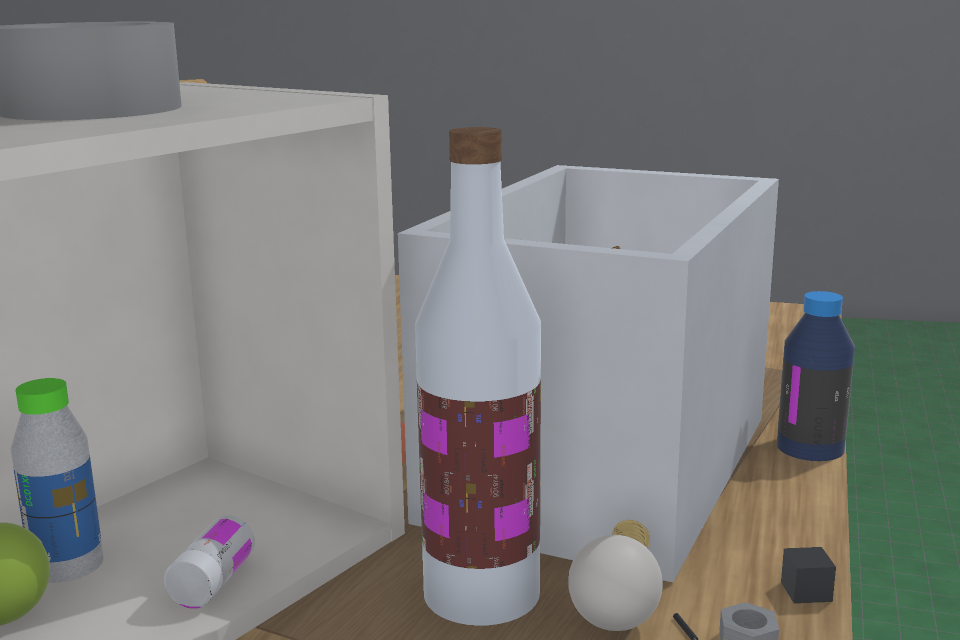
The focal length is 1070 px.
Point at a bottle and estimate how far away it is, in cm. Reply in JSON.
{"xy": [816, 382], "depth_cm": 86.6}
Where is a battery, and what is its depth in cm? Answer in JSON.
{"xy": [209, 562], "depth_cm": 65.7}
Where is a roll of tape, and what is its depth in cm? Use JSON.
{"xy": [88, 70], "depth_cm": 57.4}
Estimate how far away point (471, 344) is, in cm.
60.8
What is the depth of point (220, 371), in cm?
83.3
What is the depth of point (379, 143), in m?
0.68
